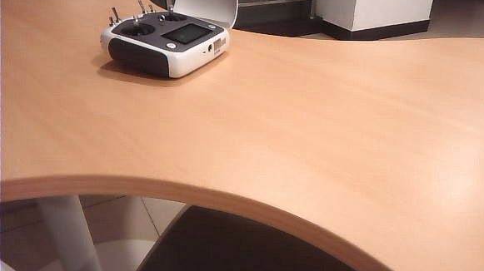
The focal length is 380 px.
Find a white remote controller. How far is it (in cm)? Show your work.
Position in the image: (165, 43)
Endpoints: (107, 29), (216, 56)
Apparent span = √((216 - 107)² + (56 - 29)²) = 112 px
Real span ≈ 16.9 cm
Distance = focal length · real span / apparent span = 380 · 16.9 / 112 = 57.3 cm
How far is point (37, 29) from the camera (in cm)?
76.5
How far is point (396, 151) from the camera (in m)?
0.408
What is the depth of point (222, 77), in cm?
57.2
